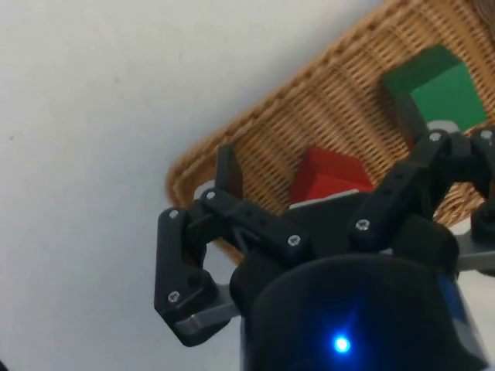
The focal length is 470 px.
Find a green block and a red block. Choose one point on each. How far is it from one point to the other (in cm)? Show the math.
Green block: pixel (434, 83), depth ≈ 32.9 cm
Red block: pixel (327, 173), depth ≈ 35.7 cm
Gap in the image plane ≈ 9.2 cm
Depth gap = 35.7 - 32.9 = 2.8 cm
Straight-line distance = √(gap in the image plane² + depth gap²) = √(9.2² + 2.8²) = 9.6 cm
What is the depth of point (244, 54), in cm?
37.7
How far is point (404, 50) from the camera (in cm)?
36.4
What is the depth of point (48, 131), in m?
0.414
